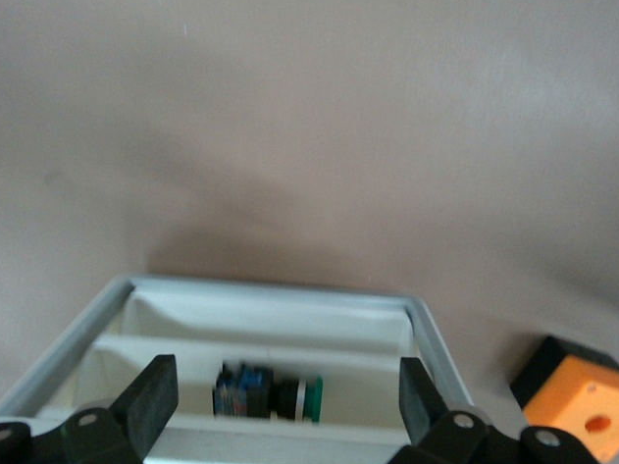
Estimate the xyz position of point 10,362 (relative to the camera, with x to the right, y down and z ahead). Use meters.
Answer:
(-0.328, 0.143, 0.416)

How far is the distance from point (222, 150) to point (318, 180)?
83 mm

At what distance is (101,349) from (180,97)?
20.0 centimetres

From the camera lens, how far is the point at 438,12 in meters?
0.268

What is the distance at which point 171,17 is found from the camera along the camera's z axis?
277mm

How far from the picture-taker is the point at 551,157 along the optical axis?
0.303 meters

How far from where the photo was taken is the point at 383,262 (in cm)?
34.7

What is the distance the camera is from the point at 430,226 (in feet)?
1.086

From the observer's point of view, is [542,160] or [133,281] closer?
[542,160]

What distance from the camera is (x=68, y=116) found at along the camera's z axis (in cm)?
30.9

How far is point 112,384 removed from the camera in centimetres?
29.1

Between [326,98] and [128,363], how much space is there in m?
0.252

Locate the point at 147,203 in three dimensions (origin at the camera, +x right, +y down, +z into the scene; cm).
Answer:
(-14.2, -2.5, 33.5)

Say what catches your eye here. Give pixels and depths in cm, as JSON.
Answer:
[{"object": "green-capped push-button", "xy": [271, 392], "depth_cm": 27.3}, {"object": "open drawer", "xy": [271, 300], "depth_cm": 34.4}]

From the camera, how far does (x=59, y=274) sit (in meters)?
0.368

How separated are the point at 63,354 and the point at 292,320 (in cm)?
17.8

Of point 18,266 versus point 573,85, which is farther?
point 18,266

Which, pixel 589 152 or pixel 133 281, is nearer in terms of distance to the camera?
pixel 589 152
